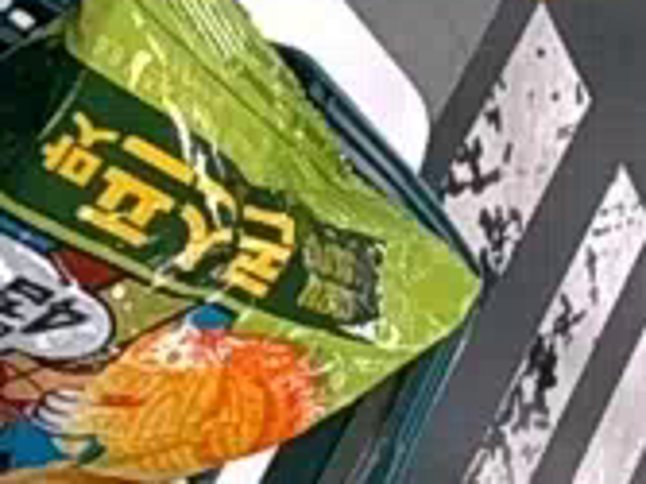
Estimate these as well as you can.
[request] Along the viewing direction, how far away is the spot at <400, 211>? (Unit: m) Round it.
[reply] 0.23
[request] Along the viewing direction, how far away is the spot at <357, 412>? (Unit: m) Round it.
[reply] 0.27
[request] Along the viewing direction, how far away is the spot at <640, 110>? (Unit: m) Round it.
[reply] 2.47
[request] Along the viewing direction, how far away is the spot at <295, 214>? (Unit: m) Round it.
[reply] 0.20
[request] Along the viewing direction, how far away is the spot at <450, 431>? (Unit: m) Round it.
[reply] 2.15
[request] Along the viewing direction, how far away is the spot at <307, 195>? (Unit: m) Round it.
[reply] 0.20
